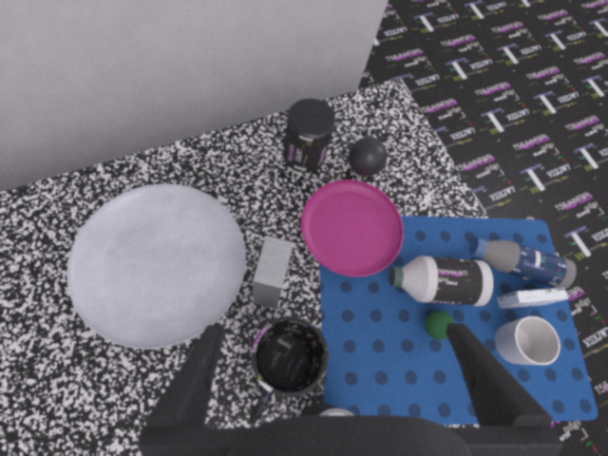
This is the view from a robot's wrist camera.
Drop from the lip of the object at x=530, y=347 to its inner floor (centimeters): 5
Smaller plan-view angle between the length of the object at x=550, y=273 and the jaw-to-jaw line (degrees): 17
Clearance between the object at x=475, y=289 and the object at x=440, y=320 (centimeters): 1
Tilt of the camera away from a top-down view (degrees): 22
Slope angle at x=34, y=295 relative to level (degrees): 0
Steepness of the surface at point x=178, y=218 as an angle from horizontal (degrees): 1
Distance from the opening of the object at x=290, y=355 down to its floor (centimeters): 11
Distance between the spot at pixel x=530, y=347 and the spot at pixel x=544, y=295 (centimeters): 9
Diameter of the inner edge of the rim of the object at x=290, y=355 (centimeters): 8
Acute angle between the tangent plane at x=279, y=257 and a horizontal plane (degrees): 0
